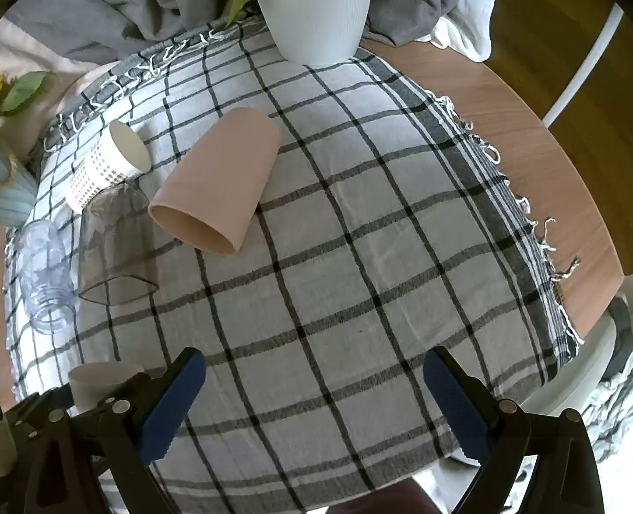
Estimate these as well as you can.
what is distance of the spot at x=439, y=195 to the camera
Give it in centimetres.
Approximately 21.6 cm.
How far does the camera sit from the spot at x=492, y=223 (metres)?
Approximately 0.206 m.
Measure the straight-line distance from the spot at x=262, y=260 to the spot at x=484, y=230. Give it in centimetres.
Approximately 19.2 cm.
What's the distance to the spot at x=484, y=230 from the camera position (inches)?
Approximately 8.0 in.
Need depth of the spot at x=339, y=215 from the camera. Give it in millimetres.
Approximately 214 mm.
